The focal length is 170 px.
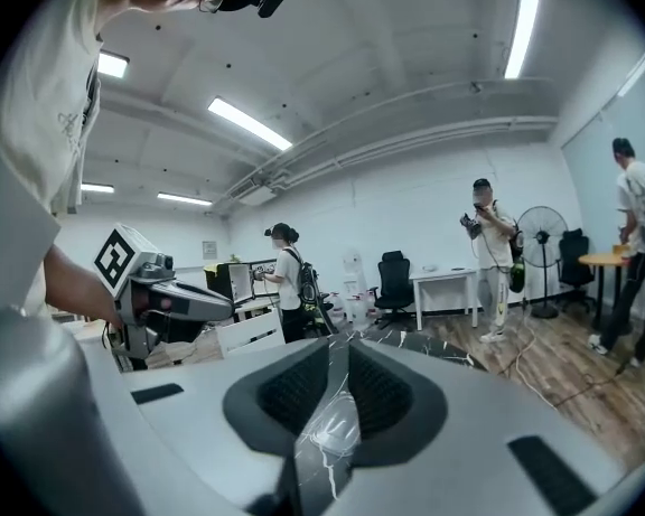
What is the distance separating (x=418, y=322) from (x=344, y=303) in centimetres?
131.5

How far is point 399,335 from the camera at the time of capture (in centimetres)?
64.5

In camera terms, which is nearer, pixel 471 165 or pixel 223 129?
pixel 471 165

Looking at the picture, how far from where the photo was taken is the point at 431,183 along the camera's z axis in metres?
2.18

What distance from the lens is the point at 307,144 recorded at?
270.3cm

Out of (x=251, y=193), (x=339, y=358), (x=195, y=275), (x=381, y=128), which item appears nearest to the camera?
(x=339, y=358)

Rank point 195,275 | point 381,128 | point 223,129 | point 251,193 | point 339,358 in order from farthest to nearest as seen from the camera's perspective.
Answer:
point 195,275
point 251,193
point 381,128
point 223,129
point 339,358

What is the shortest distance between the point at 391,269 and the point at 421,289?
577 mm

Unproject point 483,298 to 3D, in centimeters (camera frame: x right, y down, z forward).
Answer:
(166.0, 42.1, 129.4)

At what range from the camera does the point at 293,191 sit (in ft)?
12.30

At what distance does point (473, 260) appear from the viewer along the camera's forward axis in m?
1.88

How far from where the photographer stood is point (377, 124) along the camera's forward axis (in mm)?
2462

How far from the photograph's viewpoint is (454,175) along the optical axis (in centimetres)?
197.7

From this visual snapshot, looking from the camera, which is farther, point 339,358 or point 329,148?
point 329,148

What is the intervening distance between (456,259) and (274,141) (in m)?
3.02

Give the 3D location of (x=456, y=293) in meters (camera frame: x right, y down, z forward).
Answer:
(1.961, 0.530, 2.031)

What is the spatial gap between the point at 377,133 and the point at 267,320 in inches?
132.72

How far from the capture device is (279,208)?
4.00m

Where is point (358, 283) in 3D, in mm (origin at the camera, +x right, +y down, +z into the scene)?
(582, 415, 2654)

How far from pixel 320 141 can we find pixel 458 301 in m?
3.41

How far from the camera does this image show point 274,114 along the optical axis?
7.527 ft

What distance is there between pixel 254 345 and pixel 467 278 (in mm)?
2672

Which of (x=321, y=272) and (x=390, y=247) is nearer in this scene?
(x=390, y=247)
